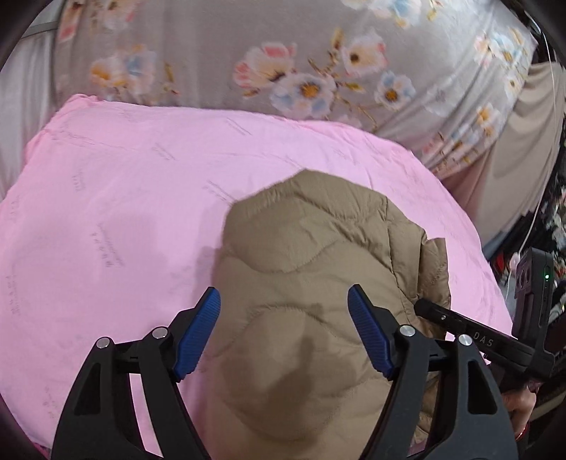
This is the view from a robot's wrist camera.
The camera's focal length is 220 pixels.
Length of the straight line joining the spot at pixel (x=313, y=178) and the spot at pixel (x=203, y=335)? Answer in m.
Around 0.195 metres.
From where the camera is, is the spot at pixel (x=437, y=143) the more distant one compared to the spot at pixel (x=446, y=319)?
Yep.
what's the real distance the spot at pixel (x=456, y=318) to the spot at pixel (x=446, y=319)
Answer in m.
Around 0.014 metres.
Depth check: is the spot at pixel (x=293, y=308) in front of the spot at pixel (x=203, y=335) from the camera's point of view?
Nope.
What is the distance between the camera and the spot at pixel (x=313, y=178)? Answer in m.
Around 0.234 metres.
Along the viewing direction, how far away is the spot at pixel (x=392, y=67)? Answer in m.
Around 0.522 metres.
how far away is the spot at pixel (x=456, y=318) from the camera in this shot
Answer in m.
Around 0.135 metres.
